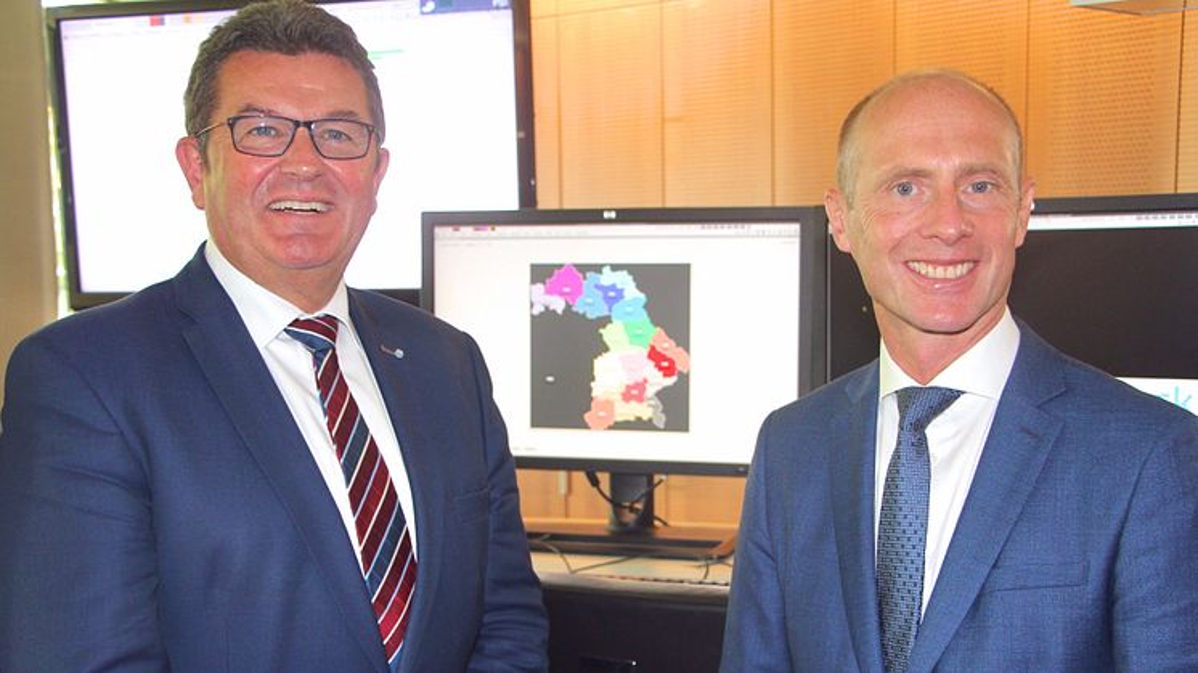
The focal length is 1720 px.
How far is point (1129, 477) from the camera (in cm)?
147.4
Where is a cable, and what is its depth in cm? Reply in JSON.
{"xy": [630, 503], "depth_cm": 213.5}
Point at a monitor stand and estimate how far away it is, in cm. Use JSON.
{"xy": [631, 529], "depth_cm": 212.4}
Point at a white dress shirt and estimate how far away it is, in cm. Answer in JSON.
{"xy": [304, 381], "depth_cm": 163.3}
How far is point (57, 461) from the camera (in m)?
1.510
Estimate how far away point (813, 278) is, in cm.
200.6
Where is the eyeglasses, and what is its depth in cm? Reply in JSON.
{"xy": [285, 134], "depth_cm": 161.8}
